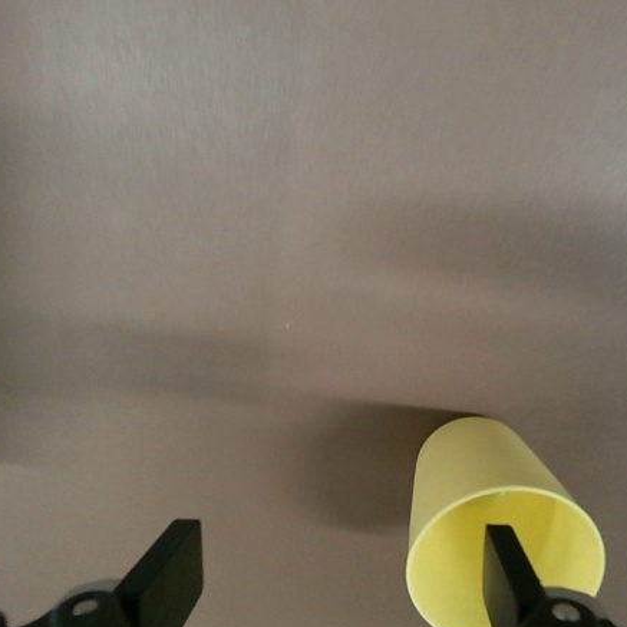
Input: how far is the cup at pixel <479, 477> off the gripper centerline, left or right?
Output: 4.9cm right
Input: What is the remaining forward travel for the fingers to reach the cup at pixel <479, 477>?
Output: 4.6cm
